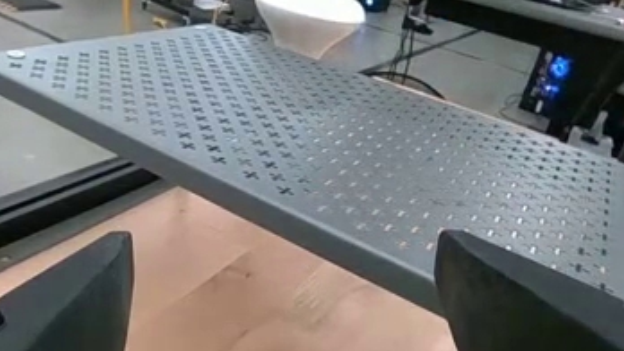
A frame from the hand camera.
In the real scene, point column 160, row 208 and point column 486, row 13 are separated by 925 millimetres, point to point.
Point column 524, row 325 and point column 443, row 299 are 24 millimetres apart.
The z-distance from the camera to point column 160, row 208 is 467 millimetres.
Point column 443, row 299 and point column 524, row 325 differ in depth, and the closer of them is point column 524, row 325.
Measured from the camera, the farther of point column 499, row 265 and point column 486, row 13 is point column 486, row 13.
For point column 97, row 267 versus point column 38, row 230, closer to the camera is point column 97, row 267.
